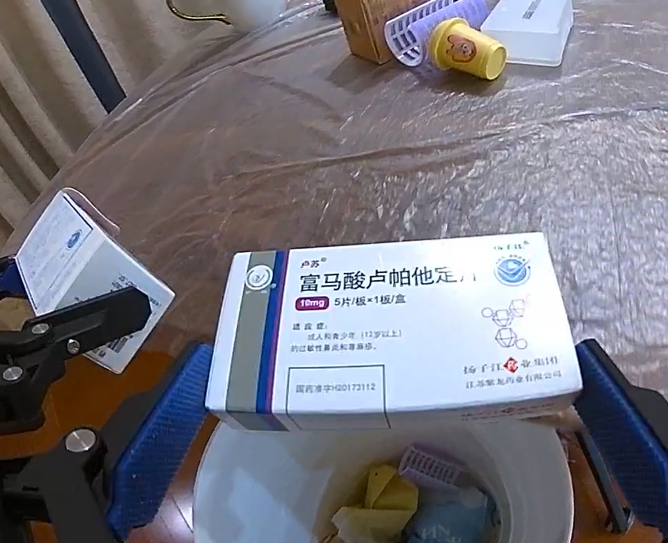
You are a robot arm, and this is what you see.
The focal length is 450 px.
(1) Quick one: depth of the point at (601, 294)? No need to be exact. Write numbers in words.
Solution: One hundred forty-two millimetres.
(2) Quick one: depth of the point at (85, 502)? No need to be exact. Write numbers in words.
Solution: Fifty-eight millimetres.
(3) Quick one: depth of the point at (513, 243)? No need to be exact. Write numbers in words.
Solution: One hundred fifteen millimetres.
(4) Quick one: depth of the point at (659, 224)? No need to be exact. Write numbers in words.
Solution: One hundred forty-seven millimetres.
(5) Quick one: depth of the point at (77, 445)? No need to be exact. Write numbers in words.
Solution: Seventy-one millimetres.
